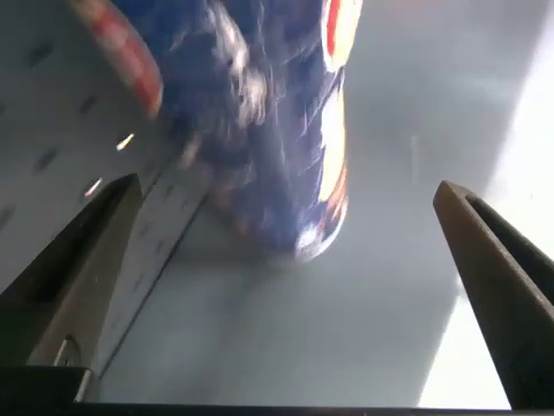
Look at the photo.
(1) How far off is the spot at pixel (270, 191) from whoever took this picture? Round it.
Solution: 5 inches
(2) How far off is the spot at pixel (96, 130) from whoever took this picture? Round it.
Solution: 5 inches
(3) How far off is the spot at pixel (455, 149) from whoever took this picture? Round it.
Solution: 9 inches
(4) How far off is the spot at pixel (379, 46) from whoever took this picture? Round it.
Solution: 11 inches
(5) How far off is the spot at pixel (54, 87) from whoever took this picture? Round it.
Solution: 5 inches
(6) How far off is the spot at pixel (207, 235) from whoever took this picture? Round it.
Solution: 9 inches
